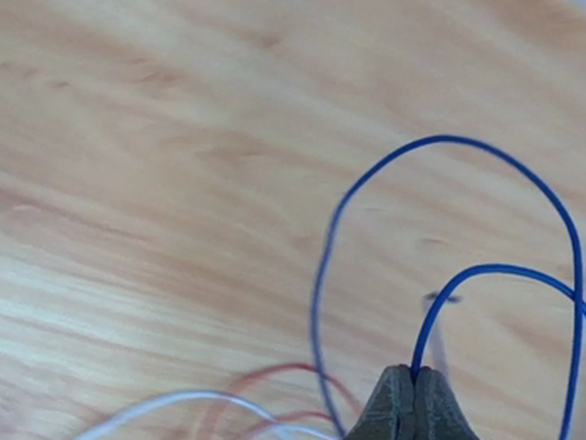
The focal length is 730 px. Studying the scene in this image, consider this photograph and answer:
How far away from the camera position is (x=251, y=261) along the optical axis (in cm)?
31.8

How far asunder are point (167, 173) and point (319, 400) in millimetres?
118

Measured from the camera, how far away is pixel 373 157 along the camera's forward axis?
13.03 inches

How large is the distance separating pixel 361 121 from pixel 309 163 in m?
0.03

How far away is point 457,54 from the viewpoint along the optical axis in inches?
13.39

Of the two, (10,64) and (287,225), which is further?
(287,225)

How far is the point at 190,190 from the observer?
31.3cm

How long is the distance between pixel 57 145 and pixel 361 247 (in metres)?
0.13

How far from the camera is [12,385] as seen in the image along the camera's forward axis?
0.30 metres

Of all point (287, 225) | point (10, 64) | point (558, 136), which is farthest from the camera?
point (558, 136)

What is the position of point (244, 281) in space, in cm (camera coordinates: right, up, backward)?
(-2.0, -2.7, -31.8)

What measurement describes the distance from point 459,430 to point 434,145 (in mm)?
249

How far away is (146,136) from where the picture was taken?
309 millimetres

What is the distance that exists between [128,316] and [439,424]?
0.726 ft

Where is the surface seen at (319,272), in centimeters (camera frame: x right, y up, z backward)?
(1.3, -2.4, -32.5)

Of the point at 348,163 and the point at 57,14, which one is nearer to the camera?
the point at 57,14

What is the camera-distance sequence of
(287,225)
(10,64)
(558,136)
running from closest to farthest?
(10,64) → (287,225) → (558,136)

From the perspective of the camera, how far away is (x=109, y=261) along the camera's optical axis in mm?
305

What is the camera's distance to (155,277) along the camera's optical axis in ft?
1.01

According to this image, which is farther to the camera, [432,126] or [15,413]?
[432,126]

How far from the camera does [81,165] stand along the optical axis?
0.994 ft

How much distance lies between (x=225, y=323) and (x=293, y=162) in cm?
7.5

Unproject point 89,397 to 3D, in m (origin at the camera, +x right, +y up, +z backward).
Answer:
(-0.080, -0.072, -0.304)
